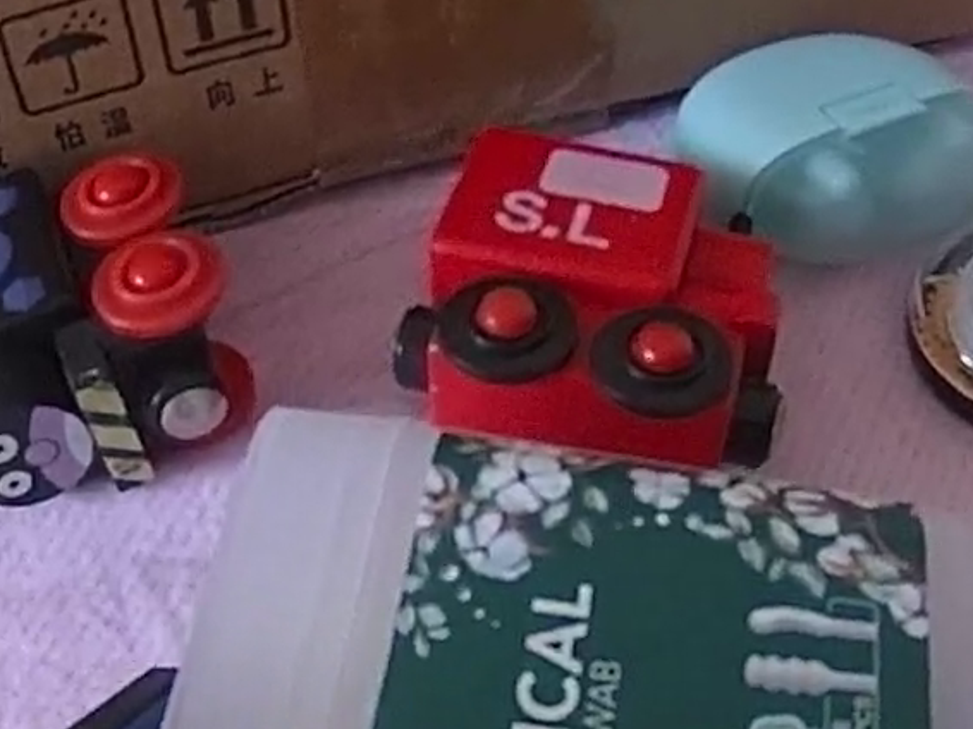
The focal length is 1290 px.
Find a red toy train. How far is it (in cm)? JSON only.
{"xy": [585, 312], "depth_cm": 17.5}
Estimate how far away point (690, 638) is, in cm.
12.2
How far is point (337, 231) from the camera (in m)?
0.22
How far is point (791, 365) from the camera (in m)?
0.20
